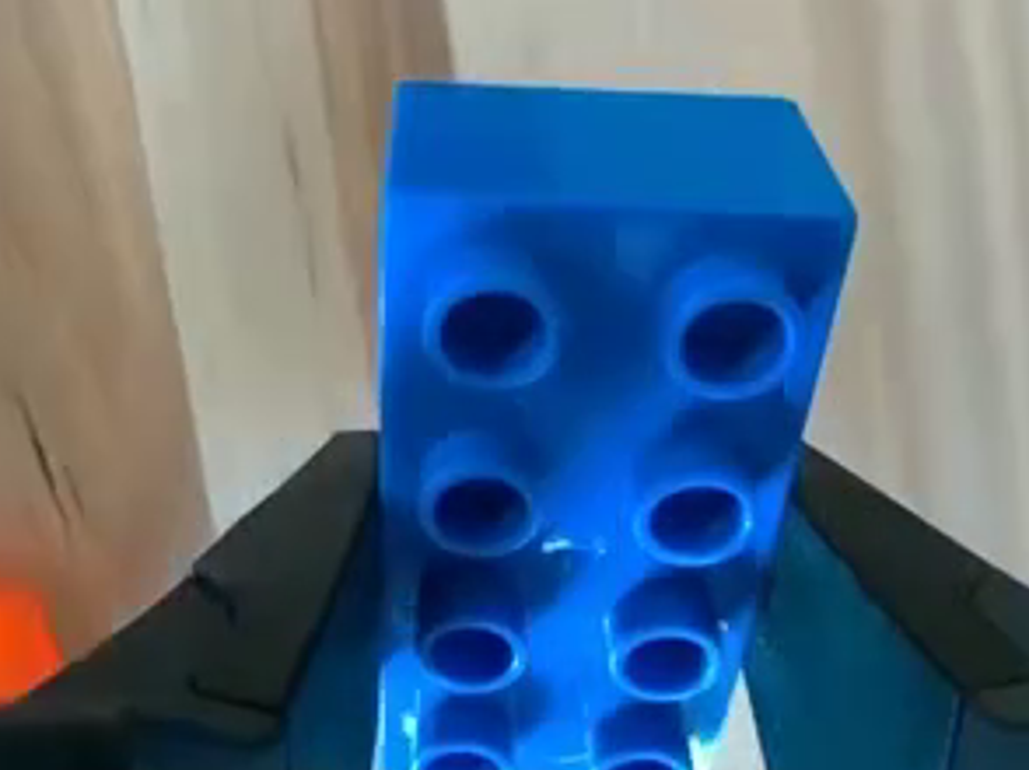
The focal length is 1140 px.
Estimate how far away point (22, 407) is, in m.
0.16
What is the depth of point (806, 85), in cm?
15.7
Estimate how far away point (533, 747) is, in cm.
10.1
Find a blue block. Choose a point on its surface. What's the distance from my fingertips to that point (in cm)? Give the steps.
Where the fingertips would meet: at (561, 491), depth ≈ 11.0 cm
Blue block: at (614, 236), depth ≈ 7.7 cm
Forward = object depth − fingertip depth = 7.7 − 11.0 = -3.3 cm
Right of the fingertips ≈ 0.1 cm
Down from the fingertips ≈ -2.3 cm
Total distance = √(forward² + right² + down²) = √((-3.3)² + 0.1² + (-2.3)²) = 4.0 cm
